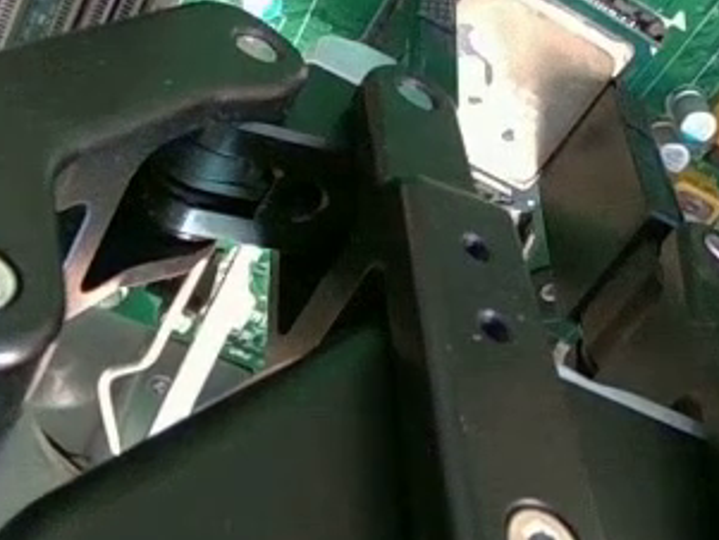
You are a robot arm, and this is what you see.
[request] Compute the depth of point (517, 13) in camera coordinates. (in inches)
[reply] 5.6 in
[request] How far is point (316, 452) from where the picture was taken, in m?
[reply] 0.072 m
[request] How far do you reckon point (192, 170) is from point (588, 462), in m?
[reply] 0.052 m
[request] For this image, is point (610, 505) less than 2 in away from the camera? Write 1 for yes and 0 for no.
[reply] 0
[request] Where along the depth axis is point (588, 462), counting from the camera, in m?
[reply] 0.083 m
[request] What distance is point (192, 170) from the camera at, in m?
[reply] 0.105 m
